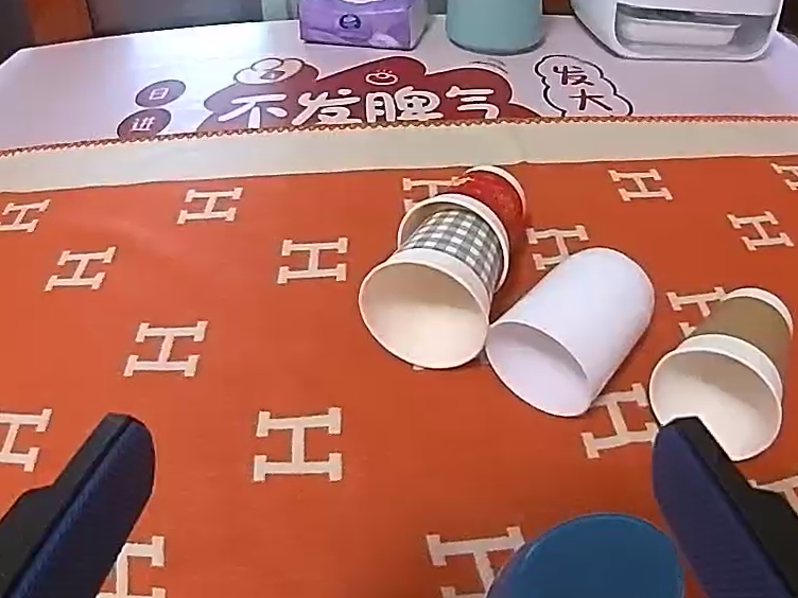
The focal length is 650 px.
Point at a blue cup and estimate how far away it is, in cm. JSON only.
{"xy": [590, 595], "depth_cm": 16.9}
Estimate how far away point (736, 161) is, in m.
0.54
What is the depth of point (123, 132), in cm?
58.3
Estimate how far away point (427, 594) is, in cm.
26.0
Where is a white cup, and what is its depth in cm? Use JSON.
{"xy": [567, 336], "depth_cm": 31.0}
